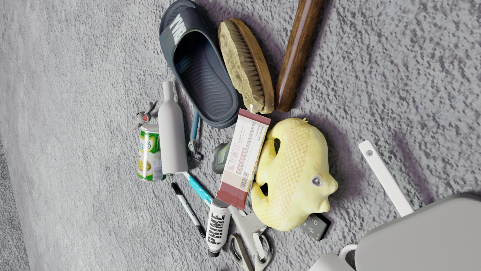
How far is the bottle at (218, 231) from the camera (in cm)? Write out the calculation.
Edges: (221, 200), (212, 256)
Actual span parallel to the image plane ~ 10.9 cm
Span in pixels = sqrt((221 - 212)**2 + (256 - 200)**2) = 57 px
Focal length ~ 340 px
Distance from the camera = focal length * actual span / span in pixels = 340 * 10.9 / 57 = 65.0 cm
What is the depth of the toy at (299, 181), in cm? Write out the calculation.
Edges: (290, 117), (289, 230)
Actual span parallel to the image plane ~ 16.3 cm
Span in pixels = sqrt((290 - 289)**2 + (230 - 117)**2) = 113 px
Distance from the camera = focal length * actual span / span in pixels = 340 * 16.3 / 113 = 49.0 cm
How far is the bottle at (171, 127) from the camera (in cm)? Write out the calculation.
Edges: (167, 81), (175, 174)
Actual span parallel to the image plane ~ 19.7 cm
Span in pixels = sqrt((175 - 167)**2 + (174 - 81)**2) = 93 px
Distance from the camera = focal length * actual span / span in pixels = 340 * 19.7 / 93 = 72.0 cm
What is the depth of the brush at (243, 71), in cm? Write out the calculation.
Edges: (229, 19), (267, 114)
Actual span parallel to the image plane ~ 16.3 cm
Span in pixels = sqrt((267 - 229)**2 + (114 - 19)**2) = 102 px
Distance from the camera = focal length * actual span / span in pixels = 340 * 16.3 / 102 = 54.3 cm
